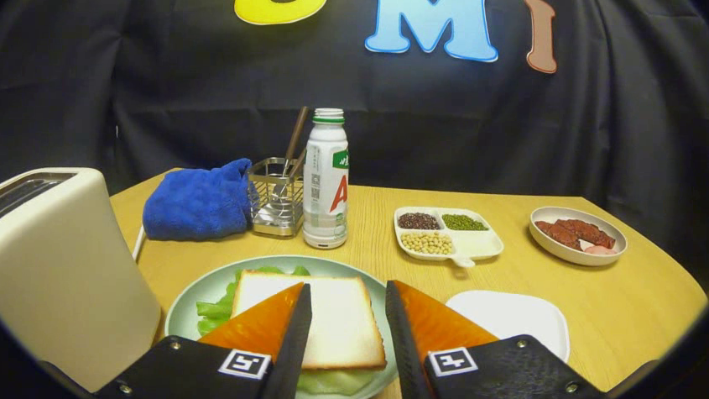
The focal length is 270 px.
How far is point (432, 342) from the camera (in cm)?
8.1
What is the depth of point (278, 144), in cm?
68.2
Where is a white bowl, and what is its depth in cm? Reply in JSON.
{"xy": [547, 213], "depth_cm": 43.2}
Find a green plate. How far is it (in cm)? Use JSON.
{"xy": [207, 286], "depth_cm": 23.0}
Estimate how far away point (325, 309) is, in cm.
17.5
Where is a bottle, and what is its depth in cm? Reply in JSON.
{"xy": [327, 144], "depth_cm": 32.4}
